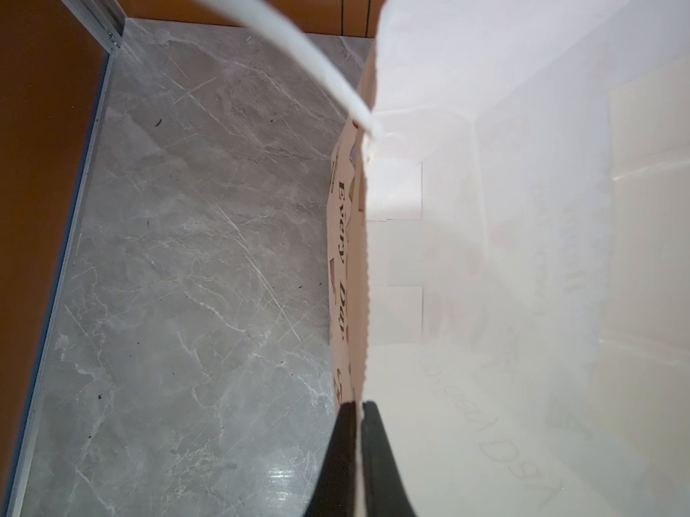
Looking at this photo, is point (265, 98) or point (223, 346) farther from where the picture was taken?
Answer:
point (265, 98)
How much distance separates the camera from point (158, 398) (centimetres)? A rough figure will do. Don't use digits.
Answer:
thirty-four centimetres
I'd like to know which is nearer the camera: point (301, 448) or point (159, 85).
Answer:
point (301, 448)
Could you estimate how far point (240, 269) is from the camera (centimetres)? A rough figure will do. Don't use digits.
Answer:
thirty-six centimetres
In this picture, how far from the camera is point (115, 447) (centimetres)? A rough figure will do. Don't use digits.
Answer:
thirty-three centimetres
